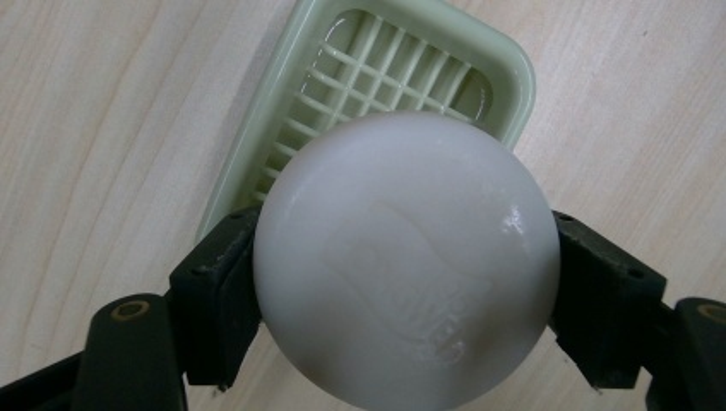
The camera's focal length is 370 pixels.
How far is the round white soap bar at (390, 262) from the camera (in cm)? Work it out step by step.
Physical size ~ 6.3 cm
Endpoints: (254, 262), (559, 262)
Apparent size = 559 - 254 = 305 px
Distance = focal length * physical size / apparent size = 370 * 6.3 / 305 = 7.6 cm
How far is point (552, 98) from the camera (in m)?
0.15
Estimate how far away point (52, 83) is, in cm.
14.7
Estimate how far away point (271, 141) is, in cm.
13.3
